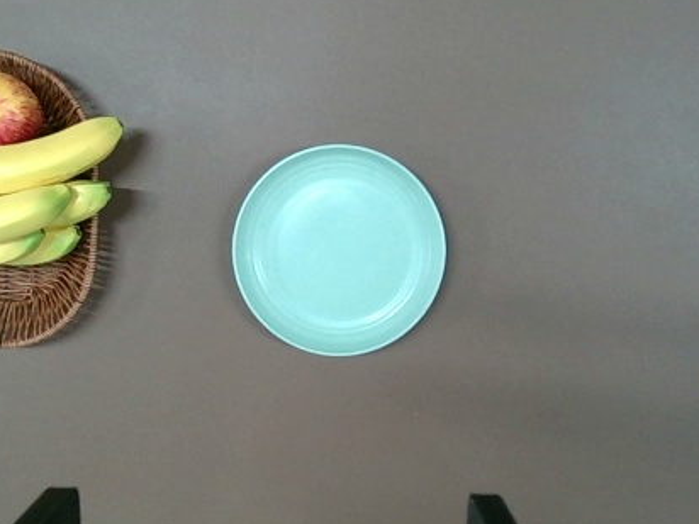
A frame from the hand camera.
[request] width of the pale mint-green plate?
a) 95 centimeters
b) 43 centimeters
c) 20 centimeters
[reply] c) 20 centimeters
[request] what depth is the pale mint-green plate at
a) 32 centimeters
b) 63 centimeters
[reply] b) 63 centimeters
